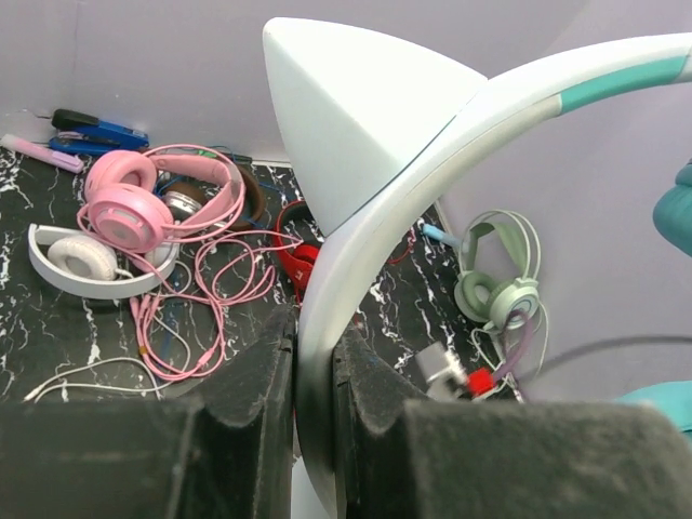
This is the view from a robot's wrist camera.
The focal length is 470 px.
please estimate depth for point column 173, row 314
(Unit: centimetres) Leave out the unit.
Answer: 67.5
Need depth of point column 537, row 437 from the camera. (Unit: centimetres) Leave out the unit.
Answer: 3.3
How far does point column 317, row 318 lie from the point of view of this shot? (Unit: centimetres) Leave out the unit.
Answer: 10.8
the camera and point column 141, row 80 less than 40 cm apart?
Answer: no
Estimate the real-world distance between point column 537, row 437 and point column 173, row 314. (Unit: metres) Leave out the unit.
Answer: 0.699
